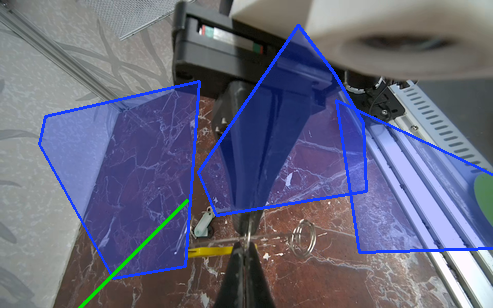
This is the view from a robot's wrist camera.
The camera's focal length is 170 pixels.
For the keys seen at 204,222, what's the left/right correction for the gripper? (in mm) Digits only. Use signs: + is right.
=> -80
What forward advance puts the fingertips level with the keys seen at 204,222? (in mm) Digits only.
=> 191
